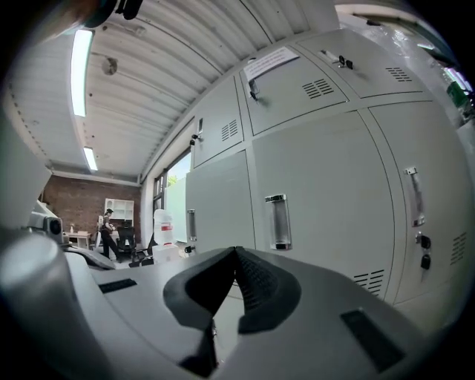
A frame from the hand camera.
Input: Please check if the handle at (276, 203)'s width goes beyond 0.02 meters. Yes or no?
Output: Yes
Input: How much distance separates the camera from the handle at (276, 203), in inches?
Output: 9.0 inches
